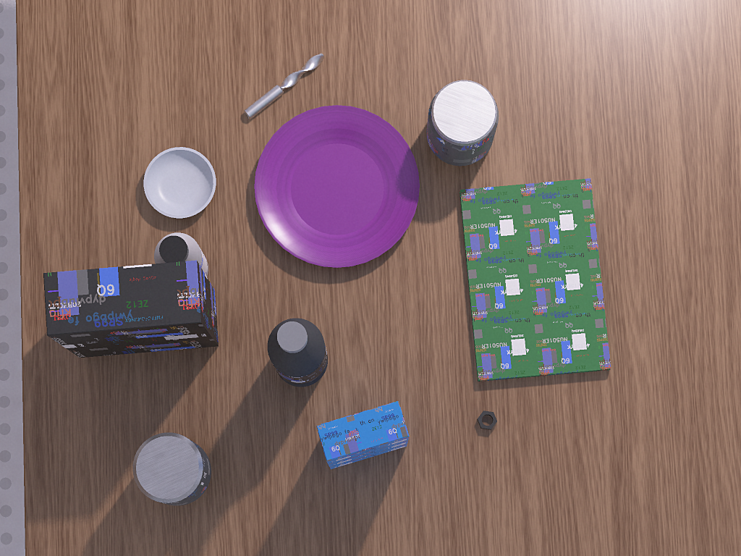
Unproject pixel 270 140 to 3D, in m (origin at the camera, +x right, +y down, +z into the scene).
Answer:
(-0.112, -0.155, 2.160)

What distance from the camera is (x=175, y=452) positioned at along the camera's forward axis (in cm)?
202.3

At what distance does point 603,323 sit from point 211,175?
18.40 inches

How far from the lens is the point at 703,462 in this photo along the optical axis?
2.129m

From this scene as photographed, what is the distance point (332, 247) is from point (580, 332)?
292 mm

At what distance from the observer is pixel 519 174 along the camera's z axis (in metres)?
2.177

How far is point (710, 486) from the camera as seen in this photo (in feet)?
6.973

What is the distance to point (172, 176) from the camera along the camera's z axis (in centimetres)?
217.4

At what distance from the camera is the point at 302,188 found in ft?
7.124

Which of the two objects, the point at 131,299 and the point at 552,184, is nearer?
the point at 131,299

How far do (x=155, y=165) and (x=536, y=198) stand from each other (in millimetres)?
430

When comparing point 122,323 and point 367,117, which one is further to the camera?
point 367,117

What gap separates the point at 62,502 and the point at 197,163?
1.329 ft

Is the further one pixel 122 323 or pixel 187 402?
pixel 187 402

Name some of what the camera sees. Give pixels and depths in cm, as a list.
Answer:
- nut (491, 415): 212.7 cm
- can (171, 469): 202.0 cm

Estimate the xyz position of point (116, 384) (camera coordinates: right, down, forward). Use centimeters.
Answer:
(-28.3, 11.8, 214.4)

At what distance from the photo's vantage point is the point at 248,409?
2.139 metres

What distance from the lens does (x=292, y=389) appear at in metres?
2.142
